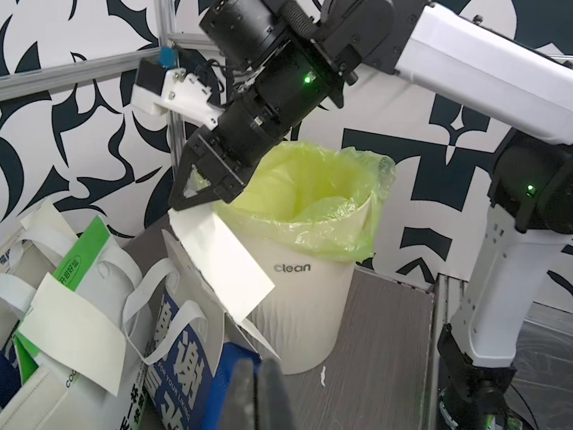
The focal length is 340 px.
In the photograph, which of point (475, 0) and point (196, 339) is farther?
point (475, 0)

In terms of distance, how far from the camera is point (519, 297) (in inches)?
17.04

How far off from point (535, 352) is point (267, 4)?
0.727 meters

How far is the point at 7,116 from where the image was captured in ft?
1.761

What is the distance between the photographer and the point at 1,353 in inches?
14.89

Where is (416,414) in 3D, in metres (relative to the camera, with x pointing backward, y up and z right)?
(-0.572, -0.282, 0.194)

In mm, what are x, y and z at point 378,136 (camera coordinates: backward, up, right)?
(-749, 161, 193)

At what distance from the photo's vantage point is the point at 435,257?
83.3cm

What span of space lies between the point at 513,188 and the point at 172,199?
1.164ft

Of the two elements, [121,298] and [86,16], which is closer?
[121,298]

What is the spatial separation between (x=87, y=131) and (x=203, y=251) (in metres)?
0.512

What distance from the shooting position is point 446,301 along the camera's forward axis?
773 mm

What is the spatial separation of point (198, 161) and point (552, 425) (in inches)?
25.12

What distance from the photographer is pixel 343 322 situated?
0.710m

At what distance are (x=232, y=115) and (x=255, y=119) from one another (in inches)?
0.89

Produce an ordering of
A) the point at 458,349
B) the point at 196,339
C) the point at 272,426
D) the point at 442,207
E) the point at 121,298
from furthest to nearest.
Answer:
the point at 442,207
the point at 458,349
the point at 121,298
the point at 196,339
the point at 272,426

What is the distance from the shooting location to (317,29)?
0.267 m

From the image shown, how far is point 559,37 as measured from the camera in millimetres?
568

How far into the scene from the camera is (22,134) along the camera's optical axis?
0.570 meters

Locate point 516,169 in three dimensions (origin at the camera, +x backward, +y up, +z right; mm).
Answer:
(-375, 46, 233)

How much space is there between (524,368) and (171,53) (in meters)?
0.930

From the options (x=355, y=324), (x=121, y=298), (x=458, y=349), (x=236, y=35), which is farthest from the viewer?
(x=355, y=324)

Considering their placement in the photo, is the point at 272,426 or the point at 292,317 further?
the point at 292,317
